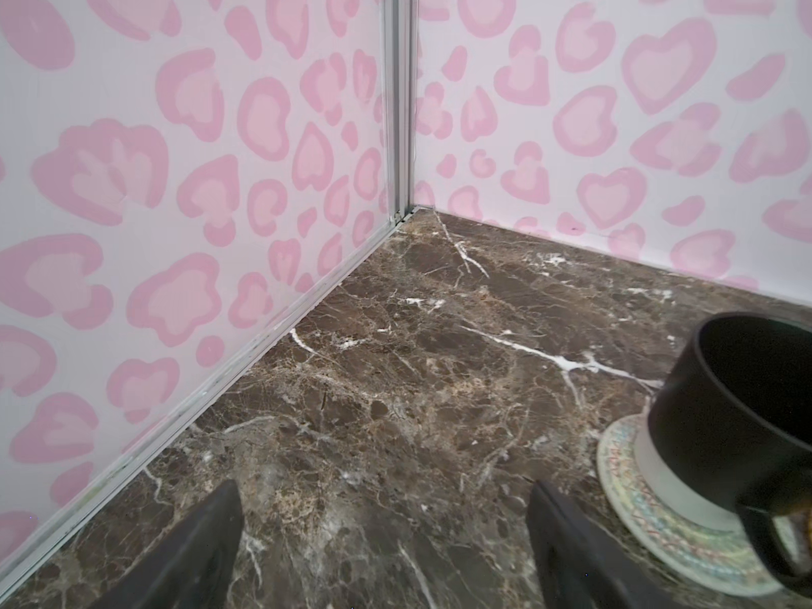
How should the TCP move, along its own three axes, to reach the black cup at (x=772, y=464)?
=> Right 183 mm, down 46 mm, forward 47 mm.
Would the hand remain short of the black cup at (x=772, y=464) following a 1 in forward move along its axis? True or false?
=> True.
